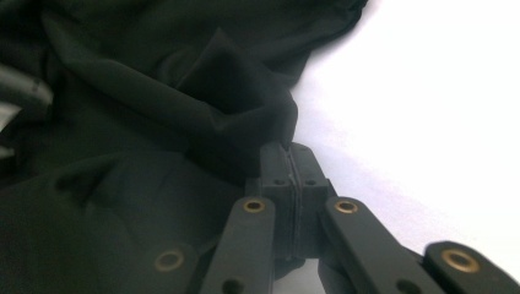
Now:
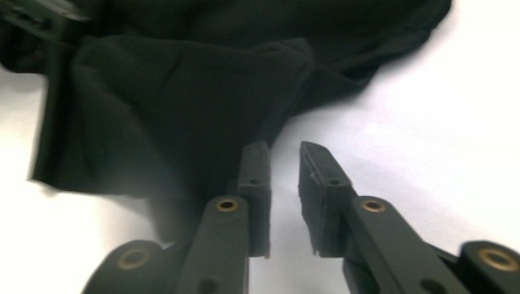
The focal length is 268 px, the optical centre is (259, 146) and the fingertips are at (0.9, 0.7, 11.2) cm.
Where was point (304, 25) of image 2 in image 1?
[236, 10]
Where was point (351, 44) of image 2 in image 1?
[282, 26]
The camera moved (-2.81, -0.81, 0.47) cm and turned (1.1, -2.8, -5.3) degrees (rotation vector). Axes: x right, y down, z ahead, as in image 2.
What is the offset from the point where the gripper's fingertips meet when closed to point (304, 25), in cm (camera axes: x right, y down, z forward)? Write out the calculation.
In image 1: (236, 10)
Lens distortion: small
Without the rotation = (236, 10) rotated by (-1.1, 2.8, 5.3) degrees = (262, 16)
Shift in x = 262 - 304 = -42 px
Pixels from centre = 262 - 259 = 3 px
Depth = (focal length * move right - pixels from centre * move ahead) / shift = (268 * (-2.81) - 3 * 0.47) / (-42) = (-753.08 - 1.41) / (-42) = -754.49 / (-42) = 18.0 cm
Right of the camera = (x - centre x) * depth / focal length = (304 - 259) * 18.0 / 268 = 3.0 cm
Down from the camera = (y - centre y) * depth / focal length = (25 - 146) * 18.0 / 268 = -8.1 cm
From the fingertips = (right, down, depth) - fingertips = (3.0, -8.1, 18.0) - (0.9, 0.7, 11.2) = (2.1, -8.8, 6.8) cm
Between the fingers? no
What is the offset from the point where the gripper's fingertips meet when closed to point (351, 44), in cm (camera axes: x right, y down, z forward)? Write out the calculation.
In image 1: (282, 26)
Lens distortion: small
Without the rotation = (282, 26) rotated by (-1.1, 2.8, 5.3) degrees = (306, 35)
Shift in x = 306 - 351 = -45 px
Pixels from centre = 306 - 259 = 47 px
Depth = (focal length * move right - pixels from centre * move ahead) / shift = (268 * (-2.81) - 47 * 0.47) / (-45) = (-753.08 - 22.09) / (-45) = -775.17 / (-45) = 17.2 cm
Right of the camera = (x - centre x) * depth / focal length = (351 - 259) * 17.2 / 268 = 5.9 cm
Down from the camera = (y - centre y) * depth / focal length = (44 - 146) * 17.2 / 268 = -6.5 cm
From the fingertips = (right, down, depth) - fingertips = (5.9, -6.5, 17.2) - (0.9, 0.7, 11.2) = (5.0, -7.2, 6.0) cm
Between the fingers? no
